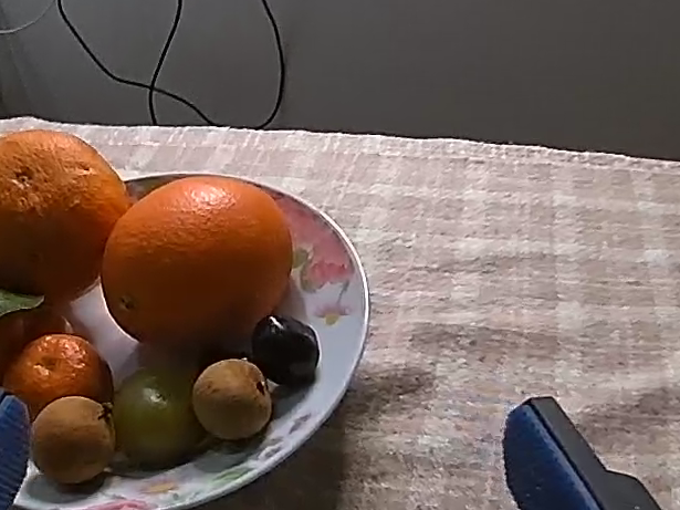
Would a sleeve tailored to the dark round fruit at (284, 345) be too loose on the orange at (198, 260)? No.
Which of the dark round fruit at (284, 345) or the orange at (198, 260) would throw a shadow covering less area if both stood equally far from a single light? The dark round fruit.
